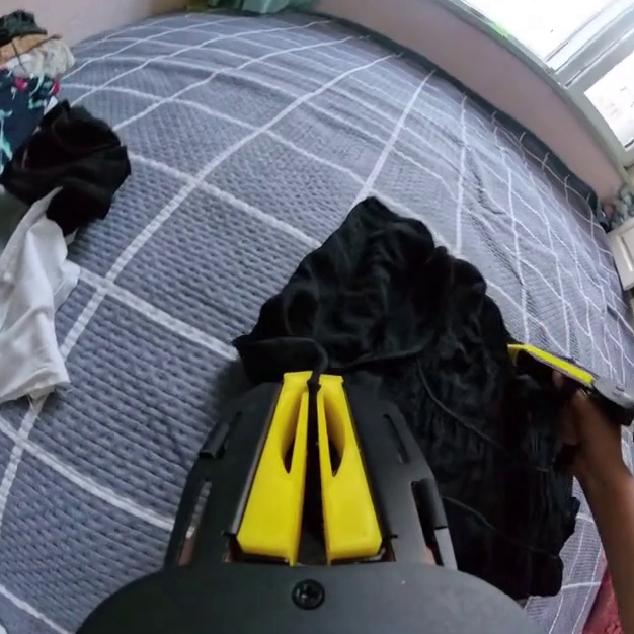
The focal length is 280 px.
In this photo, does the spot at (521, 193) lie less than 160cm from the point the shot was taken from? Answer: yes
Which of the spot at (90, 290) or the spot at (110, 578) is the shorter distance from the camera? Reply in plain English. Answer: It looks like the spot at (110, 578) is nearer.
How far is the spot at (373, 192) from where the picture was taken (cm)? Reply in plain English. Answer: 39.7cm or so.
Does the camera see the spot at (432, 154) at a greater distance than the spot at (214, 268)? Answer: yes
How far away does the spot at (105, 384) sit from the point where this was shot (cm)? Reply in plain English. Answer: The depth is 18.8cm.
